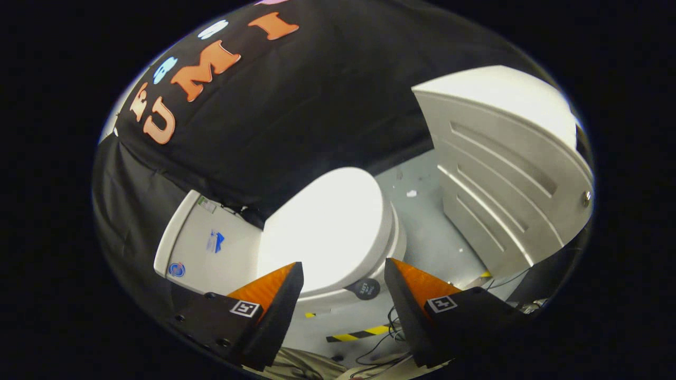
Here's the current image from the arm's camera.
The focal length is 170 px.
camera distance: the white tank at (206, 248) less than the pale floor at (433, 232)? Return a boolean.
true
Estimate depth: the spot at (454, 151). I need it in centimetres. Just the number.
32.6
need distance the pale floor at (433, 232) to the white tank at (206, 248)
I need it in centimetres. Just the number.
87.8
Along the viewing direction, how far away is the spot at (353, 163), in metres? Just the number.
1.182
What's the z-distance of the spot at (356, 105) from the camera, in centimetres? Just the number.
85.4
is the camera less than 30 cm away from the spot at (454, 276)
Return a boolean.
false
